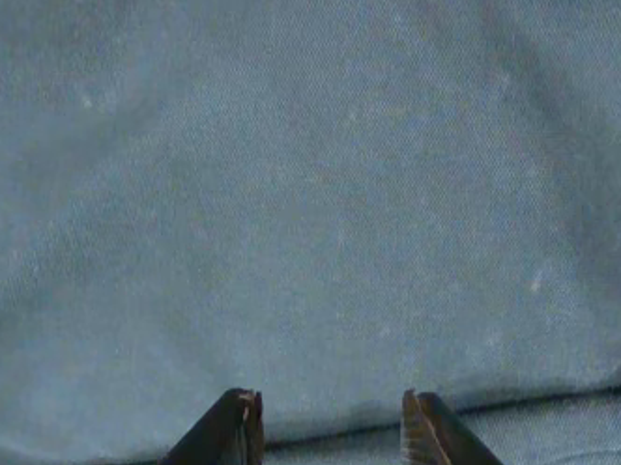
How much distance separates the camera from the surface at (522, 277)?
184 mm
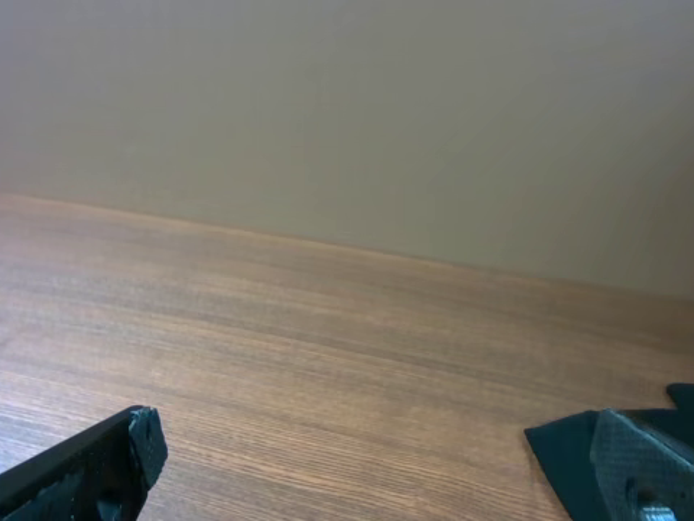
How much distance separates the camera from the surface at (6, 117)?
697 mm
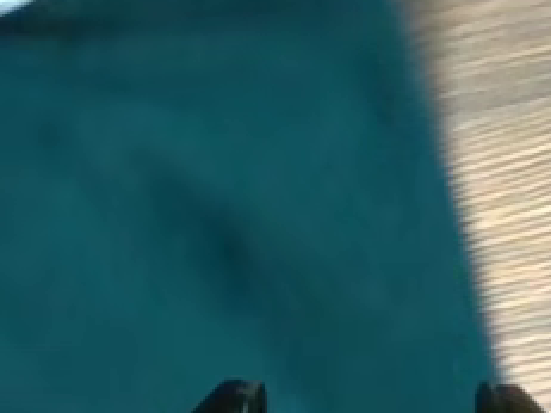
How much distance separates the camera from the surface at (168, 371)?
223 mm
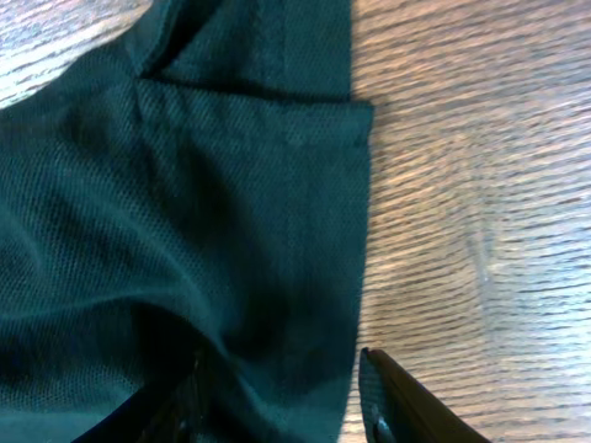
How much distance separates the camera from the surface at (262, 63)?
85 mm
